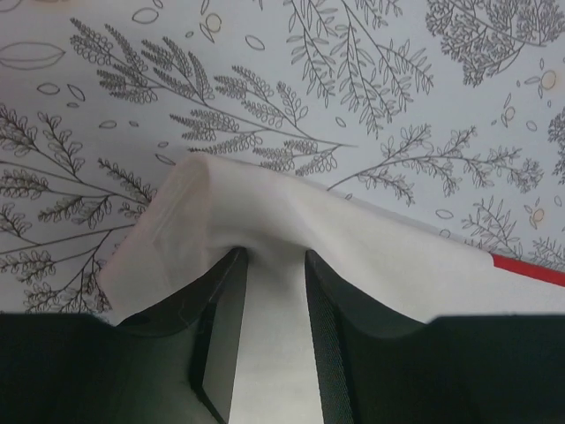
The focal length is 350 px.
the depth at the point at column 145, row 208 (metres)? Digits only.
0.137
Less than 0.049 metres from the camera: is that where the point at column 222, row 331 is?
nope
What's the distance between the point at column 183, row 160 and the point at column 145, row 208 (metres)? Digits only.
0.025
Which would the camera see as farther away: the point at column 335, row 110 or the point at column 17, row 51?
point at column 335, row 110
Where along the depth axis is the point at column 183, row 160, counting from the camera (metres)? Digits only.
0.136
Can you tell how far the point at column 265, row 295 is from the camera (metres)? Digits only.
0.159
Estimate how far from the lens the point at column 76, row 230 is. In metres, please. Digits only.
0.133
